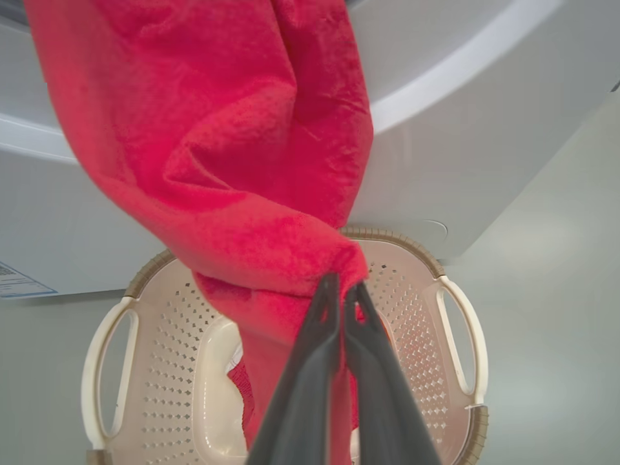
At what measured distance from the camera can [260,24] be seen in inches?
5.97

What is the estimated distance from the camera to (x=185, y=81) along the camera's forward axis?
0.524 feet

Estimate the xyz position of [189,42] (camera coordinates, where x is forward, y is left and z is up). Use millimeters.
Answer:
(154, 56, 89)

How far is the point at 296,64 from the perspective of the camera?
6.50 inches

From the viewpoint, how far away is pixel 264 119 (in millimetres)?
165

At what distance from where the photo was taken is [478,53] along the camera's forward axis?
0.584 ft

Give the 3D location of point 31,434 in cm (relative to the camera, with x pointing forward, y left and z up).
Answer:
(28.2, 25.3, -18.3)

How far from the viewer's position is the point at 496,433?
0.37m

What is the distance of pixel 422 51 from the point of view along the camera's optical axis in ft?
0.61

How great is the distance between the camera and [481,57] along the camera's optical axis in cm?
17.8

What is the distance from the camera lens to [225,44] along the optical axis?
15.5cm

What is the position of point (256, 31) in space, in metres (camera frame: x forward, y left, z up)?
(0.152, 0.025, 0.094)
